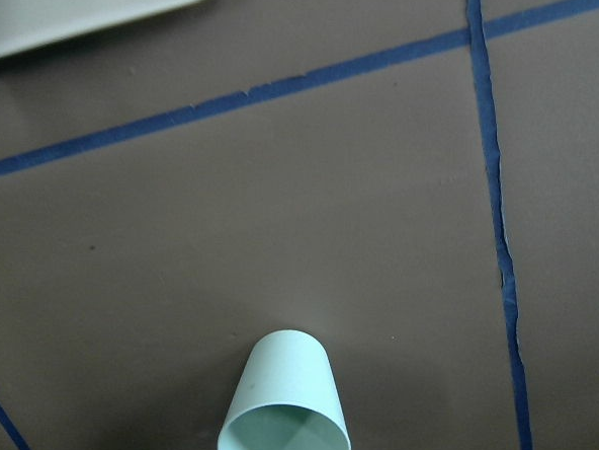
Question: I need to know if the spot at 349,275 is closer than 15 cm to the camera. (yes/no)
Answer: No

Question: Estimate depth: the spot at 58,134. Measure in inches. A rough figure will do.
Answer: That's 11 in.

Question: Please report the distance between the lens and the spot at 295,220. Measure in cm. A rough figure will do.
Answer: Estimated at 31 cm.

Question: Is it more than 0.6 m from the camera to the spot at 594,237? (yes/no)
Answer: No

